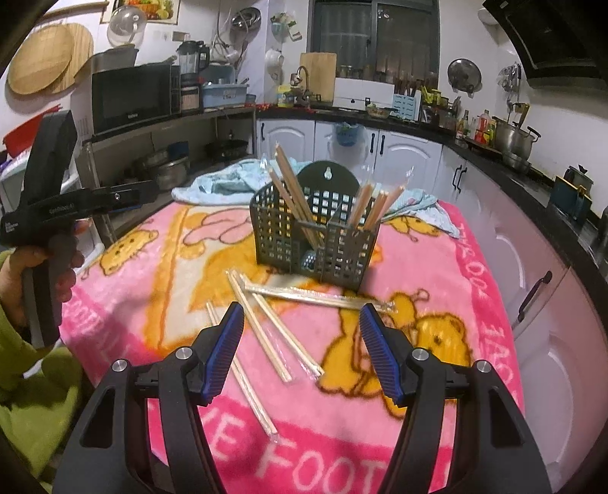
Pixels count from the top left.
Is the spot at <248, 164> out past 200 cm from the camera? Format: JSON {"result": false}
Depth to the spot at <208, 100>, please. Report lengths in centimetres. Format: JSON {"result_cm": 104.6}
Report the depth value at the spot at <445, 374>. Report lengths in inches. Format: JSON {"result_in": 2.5}
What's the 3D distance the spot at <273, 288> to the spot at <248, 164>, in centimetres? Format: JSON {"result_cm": 58.9}
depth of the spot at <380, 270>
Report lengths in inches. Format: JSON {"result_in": 14.7}
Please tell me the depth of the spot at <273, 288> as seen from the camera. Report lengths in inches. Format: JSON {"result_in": 12.8}
